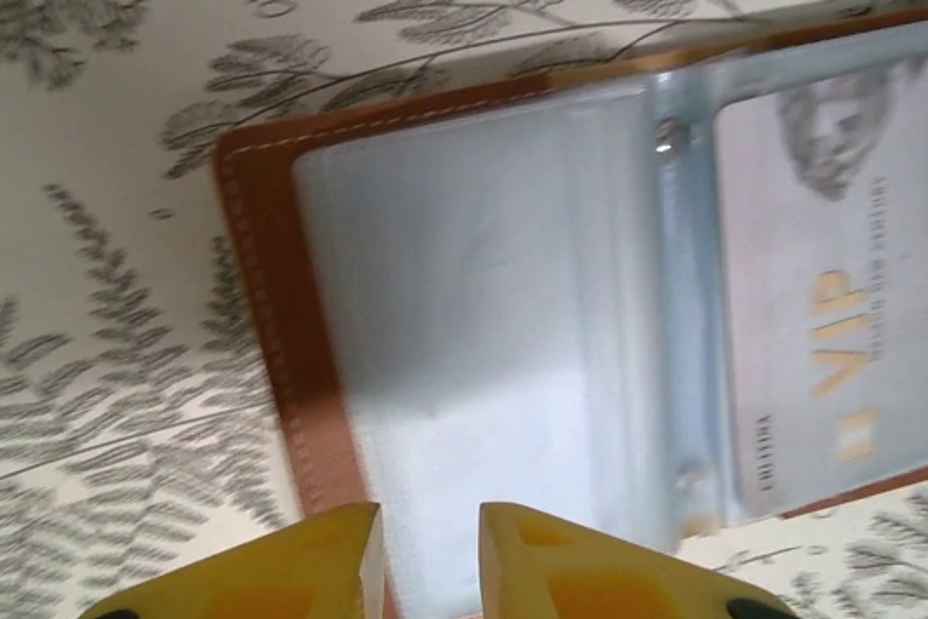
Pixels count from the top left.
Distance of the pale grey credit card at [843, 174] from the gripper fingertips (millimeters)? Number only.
98
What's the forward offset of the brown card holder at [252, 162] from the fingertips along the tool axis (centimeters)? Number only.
4.2
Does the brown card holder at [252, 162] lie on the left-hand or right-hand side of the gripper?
left
